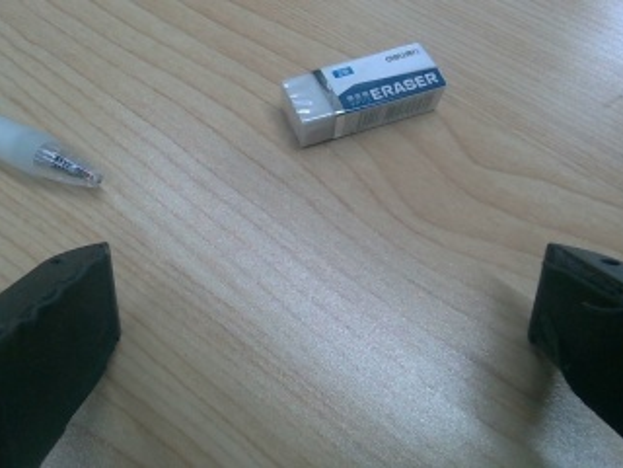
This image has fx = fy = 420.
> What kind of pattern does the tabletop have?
The tabletop has a light wood-grain pattern with curving lines.
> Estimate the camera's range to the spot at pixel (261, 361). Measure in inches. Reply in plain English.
Close to 3.7 in.
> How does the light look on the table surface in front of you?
Pale, soft glare on the surface
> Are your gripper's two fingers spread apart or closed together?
Your gripper's fingers are spread apart.
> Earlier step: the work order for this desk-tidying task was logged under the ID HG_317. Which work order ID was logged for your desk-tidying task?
HG_317
